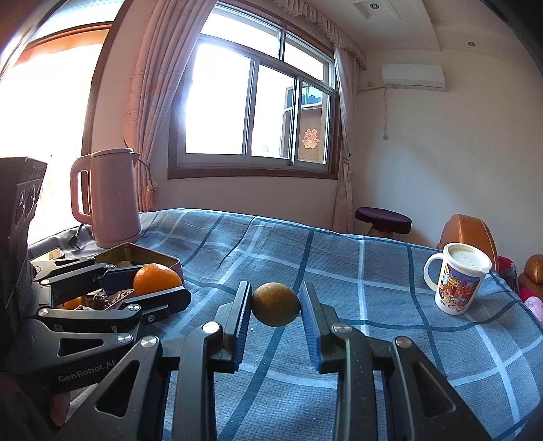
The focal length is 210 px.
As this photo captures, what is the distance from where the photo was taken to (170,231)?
0.45 m

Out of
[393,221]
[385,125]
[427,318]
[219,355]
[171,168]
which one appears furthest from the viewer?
[385,125]

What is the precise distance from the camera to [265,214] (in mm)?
1705

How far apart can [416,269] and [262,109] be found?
1.64m

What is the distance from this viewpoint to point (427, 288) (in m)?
0.29

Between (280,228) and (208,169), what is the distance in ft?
3.35

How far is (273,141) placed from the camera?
1.69 m

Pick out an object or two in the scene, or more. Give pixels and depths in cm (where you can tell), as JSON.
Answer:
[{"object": "lidded cartoon mug", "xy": [456, 283]}, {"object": "tin", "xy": [149, 254], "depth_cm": 29.8}, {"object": "pink kettle", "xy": [108, 196], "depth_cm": 36.0}, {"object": "table", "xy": [339, 265], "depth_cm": 35.7}, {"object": "dull brownish-green round fruit", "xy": [276, 304], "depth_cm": 10.8}]

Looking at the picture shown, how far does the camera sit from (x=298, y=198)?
192.9 cm

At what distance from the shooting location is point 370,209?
2.02 metres

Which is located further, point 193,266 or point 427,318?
point 193,266

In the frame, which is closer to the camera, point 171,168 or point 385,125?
point 171,168

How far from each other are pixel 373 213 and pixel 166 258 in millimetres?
2006

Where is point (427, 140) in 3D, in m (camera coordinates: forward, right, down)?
(1.630, 1.662, -1.011)

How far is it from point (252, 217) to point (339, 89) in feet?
7.23

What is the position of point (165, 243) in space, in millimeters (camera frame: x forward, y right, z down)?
(414, -239, 22)

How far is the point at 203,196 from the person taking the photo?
4.228 ft

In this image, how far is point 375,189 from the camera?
7.322ft
